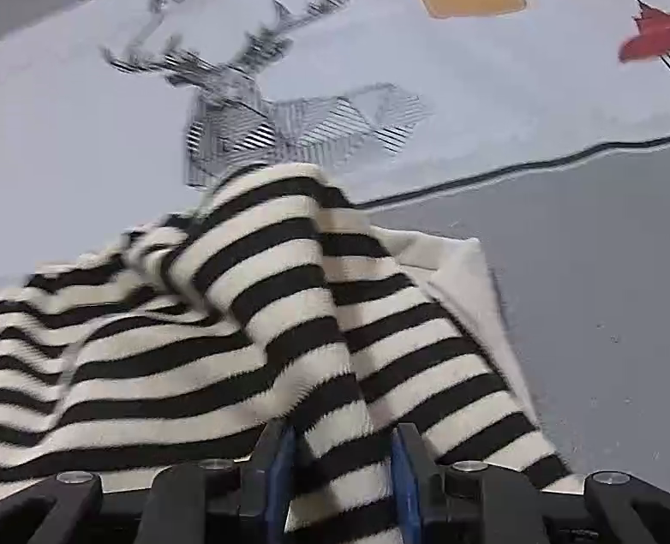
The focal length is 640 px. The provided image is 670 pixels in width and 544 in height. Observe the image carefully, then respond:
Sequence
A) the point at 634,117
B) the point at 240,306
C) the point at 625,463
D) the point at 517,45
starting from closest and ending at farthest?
the point at 240,306
the point at 625,463
the point at 634,117
the point at 517,45

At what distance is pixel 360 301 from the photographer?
6.81 inches

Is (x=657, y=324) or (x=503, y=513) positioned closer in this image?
(x=503, y=513)

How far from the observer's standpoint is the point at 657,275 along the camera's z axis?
0.748ft

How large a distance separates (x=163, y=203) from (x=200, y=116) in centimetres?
6.5

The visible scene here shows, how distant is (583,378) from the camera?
0.695 feet

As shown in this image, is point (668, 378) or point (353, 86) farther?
point (353, 86)

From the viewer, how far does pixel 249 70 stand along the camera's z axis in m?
0.364

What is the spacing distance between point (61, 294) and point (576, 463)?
0.184 meters

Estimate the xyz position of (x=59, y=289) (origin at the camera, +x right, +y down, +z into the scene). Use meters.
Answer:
(-0.097, 0.006, 0.212)

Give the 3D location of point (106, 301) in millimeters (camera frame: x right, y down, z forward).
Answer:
(-76, 10, 203)

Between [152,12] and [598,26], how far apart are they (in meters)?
0.315

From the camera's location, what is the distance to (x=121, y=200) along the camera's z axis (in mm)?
323

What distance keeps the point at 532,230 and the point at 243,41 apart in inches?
9.03

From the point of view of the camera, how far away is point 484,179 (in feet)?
0.903

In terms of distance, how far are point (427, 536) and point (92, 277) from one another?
160 mm

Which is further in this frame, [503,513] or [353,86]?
[353,86]

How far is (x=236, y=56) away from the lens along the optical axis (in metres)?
0.377

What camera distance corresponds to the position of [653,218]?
0.243 m

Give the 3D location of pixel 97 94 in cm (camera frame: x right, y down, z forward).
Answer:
(-15.7, -11.7, 39.3)

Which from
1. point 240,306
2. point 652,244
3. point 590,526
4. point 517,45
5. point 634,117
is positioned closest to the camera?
point 590,526

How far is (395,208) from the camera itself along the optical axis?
27.7 centimetres

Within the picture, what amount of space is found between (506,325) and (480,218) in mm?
53
